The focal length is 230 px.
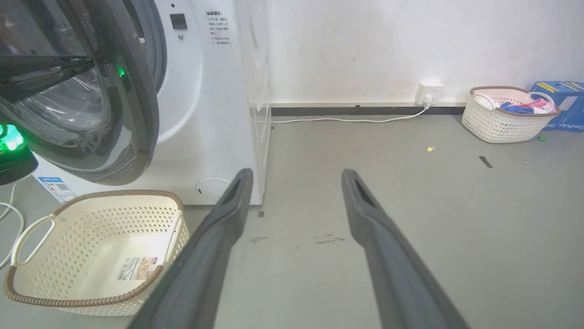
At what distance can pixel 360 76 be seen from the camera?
92.7cm

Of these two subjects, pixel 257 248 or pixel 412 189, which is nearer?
pixel 257 248

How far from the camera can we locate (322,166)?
2.640 feet

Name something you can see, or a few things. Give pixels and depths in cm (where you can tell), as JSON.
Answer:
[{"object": "washing machine", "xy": [219, 114], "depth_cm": 44.0}, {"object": "cream basket", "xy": [27, 292]}]

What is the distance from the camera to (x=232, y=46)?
0.358m

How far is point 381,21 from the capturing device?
0.802 meters

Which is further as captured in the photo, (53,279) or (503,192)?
(503,192)

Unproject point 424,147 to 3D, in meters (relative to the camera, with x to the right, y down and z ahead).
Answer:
(0.531, -0.062, 0.876)

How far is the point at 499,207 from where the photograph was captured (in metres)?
0.657

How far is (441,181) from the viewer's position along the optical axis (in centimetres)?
74.4

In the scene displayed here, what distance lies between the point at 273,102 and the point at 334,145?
34.6 cm

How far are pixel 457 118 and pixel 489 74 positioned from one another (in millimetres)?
213

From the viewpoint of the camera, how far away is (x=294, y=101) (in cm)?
100.3

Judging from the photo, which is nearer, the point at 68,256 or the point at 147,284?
the point at 147,284

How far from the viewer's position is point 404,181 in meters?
0.746

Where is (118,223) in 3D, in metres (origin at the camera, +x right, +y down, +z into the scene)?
(-0.446, 0.155, 0.563)

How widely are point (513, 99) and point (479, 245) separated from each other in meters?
0.761

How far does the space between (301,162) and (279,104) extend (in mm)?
338
